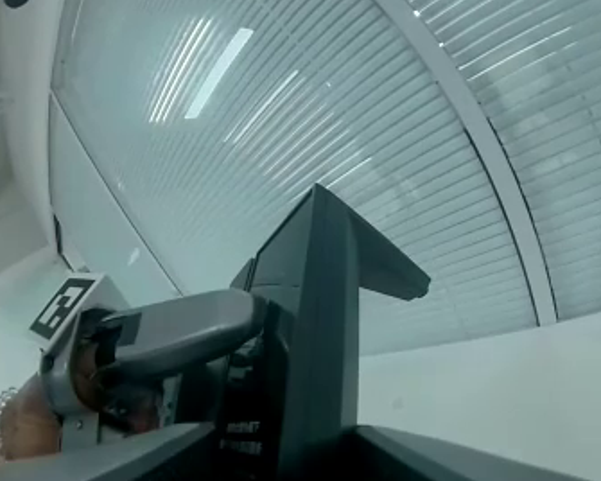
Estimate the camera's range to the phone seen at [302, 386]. 3.7 in
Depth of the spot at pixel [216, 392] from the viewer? 4.7 in
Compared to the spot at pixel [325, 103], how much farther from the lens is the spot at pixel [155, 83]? 6.9 in
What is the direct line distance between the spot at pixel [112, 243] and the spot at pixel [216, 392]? 57.3 in
